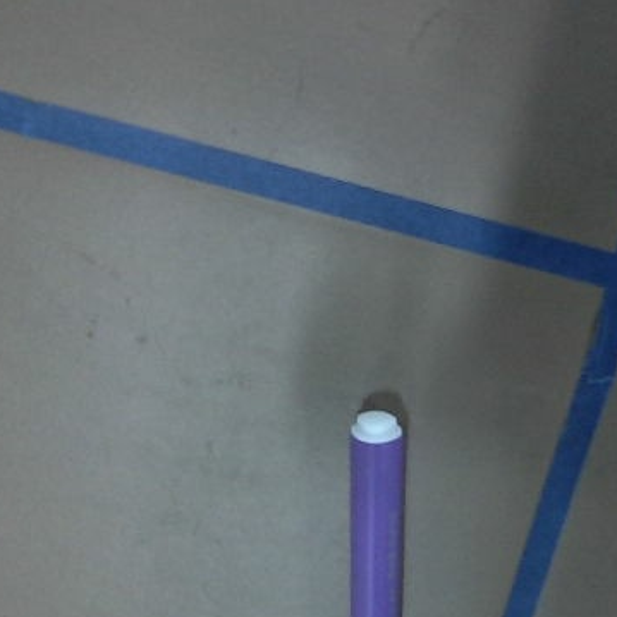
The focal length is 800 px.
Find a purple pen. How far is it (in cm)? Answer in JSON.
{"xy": [375, 433], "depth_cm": 23.4}
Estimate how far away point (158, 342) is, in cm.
23.5
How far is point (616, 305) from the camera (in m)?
0.230
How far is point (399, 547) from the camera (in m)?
0.249
